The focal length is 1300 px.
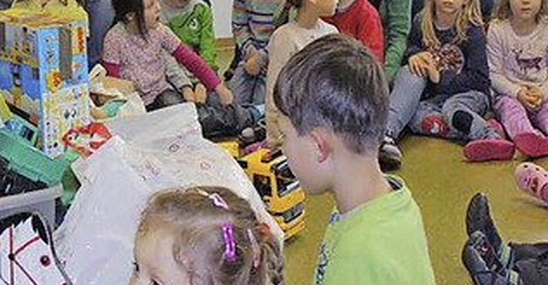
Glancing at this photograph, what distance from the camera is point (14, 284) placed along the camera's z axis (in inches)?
75.9

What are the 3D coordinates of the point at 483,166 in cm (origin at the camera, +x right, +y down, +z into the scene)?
(72, 8, 454)

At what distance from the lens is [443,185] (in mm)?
4307

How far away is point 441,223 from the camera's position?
3897 mm

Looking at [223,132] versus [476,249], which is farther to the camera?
[223,132]

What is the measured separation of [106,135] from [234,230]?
4.60 feet

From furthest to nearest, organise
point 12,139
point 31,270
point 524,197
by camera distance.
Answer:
1. point 524,197
2. point 12,139
3. point 31,270

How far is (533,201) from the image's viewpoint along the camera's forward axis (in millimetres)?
4101

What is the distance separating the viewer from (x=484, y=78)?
505 cm

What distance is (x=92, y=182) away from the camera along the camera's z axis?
2778 mm

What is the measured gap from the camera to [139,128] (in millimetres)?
3343

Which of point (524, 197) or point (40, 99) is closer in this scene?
point (40, 99)

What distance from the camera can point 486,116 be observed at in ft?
16.7

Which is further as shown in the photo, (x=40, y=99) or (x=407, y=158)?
(x=407, y=158)

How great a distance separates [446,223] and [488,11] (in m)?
1.85

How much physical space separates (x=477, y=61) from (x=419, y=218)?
10.3 ft

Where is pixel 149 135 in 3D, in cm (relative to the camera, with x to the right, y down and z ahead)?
(-32, -2, 330)

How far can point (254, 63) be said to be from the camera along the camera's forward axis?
5053mm

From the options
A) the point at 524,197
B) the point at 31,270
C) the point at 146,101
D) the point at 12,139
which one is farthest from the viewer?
the point at 146,101

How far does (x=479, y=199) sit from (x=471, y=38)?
5.83 feet

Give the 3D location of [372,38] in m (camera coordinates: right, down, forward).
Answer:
(0.36, -0.38, 4.79)

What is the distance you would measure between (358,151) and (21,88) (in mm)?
1418

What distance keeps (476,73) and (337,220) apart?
3.16 metres
